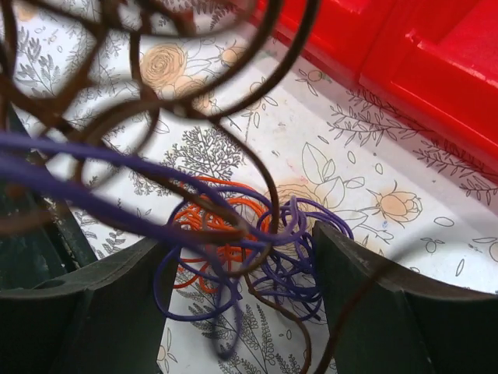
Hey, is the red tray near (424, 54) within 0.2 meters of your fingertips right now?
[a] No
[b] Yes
b
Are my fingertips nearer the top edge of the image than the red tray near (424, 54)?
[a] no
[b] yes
a
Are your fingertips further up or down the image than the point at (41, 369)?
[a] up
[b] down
a
